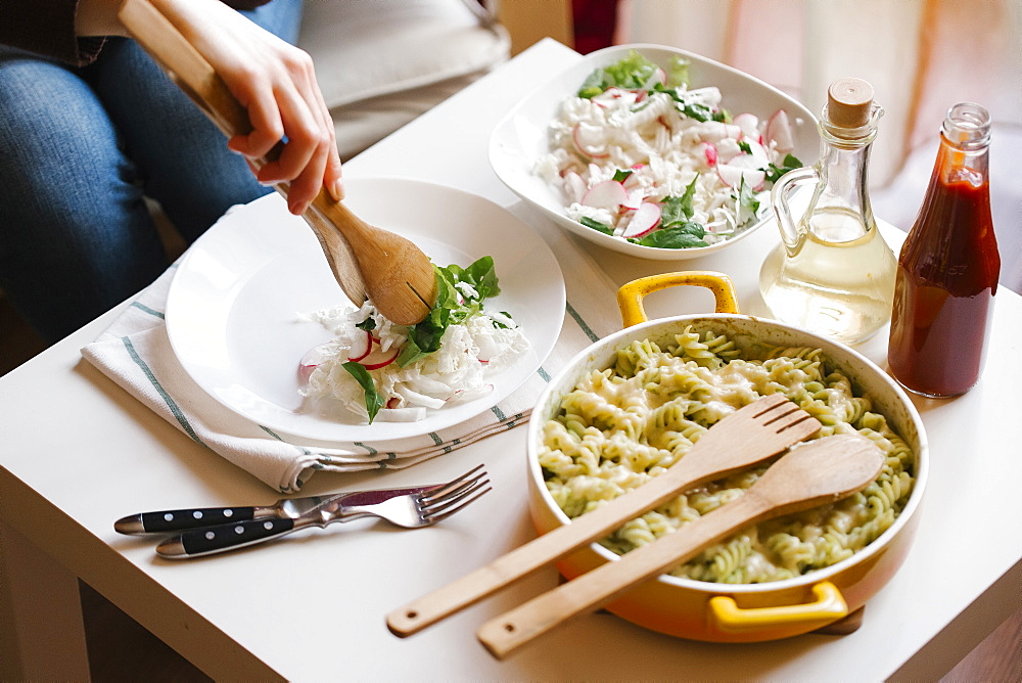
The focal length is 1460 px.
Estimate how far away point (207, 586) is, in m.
0.86
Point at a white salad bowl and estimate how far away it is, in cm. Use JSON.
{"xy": [548, 99], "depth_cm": 116.8}
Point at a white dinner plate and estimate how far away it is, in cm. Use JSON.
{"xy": [297, 279], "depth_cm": 105.6}
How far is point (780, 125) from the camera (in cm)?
113.1
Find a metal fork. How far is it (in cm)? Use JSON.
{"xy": [337, 511], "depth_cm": 88.3}
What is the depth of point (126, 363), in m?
0.98
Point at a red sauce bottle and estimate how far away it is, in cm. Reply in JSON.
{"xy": [948, 267], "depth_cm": 87.2}
